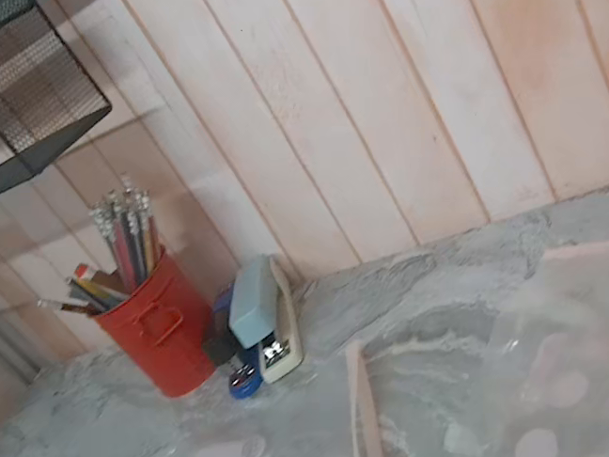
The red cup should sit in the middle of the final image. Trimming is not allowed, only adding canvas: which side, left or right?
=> left
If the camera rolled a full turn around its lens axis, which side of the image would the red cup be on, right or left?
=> left
